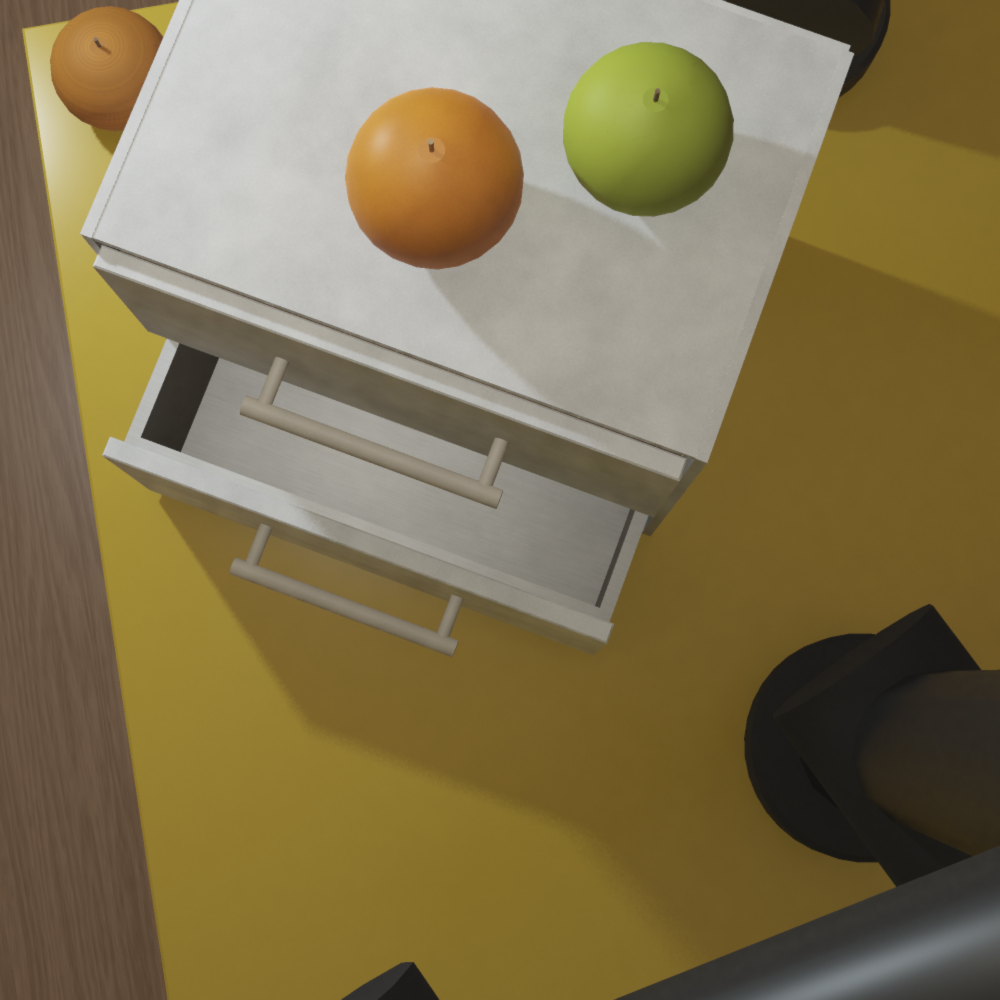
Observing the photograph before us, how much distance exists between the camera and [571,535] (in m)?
1.058

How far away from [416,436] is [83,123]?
31.7cm

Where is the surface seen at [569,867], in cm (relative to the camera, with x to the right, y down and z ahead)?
(4.4, 23.5, 103.6)

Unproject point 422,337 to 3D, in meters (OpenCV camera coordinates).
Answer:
(-0.038, -0.079, 0.792)

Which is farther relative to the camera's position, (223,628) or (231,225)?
(223,628)

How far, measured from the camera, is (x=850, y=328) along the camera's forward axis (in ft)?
3.571

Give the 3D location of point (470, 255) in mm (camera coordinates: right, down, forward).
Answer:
(-14, -114, 755)

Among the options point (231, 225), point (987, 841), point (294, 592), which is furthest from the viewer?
point (294, 592)

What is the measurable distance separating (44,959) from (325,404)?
0.863m

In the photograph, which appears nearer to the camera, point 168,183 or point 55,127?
point 168,183

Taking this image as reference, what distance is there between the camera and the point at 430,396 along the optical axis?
31.99 inches

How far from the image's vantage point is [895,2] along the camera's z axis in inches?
44.18

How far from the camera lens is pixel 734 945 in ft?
3.377

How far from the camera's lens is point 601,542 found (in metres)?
1.058

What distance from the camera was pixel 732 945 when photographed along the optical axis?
1029 millimetres

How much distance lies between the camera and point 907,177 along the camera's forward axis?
3.621 feet

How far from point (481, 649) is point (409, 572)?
134 mm

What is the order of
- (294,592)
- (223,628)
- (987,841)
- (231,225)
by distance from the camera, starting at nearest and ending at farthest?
1. (987,841)
2. (231,225)
3. (294,592)
4. (223,628)

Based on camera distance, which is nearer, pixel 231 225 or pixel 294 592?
pixel 231 225

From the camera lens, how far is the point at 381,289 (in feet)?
2.610

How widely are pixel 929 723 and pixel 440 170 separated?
1.057ft

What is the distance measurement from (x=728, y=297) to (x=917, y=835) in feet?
0.977

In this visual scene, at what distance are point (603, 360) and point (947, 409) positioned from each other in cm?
38.1
